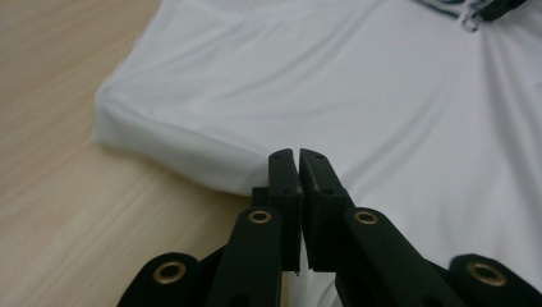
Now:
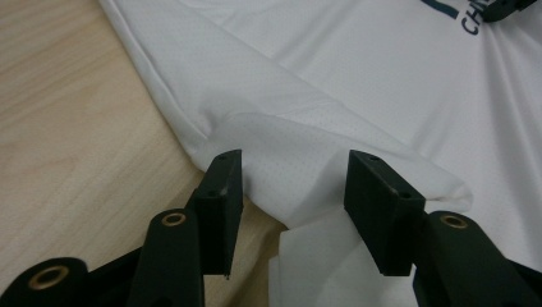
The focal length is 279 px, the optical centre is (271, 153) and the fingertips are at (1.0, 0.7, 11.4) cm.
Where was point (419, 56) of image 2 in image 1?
[420, 59]
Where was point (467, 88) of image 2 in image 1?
[462, 82]
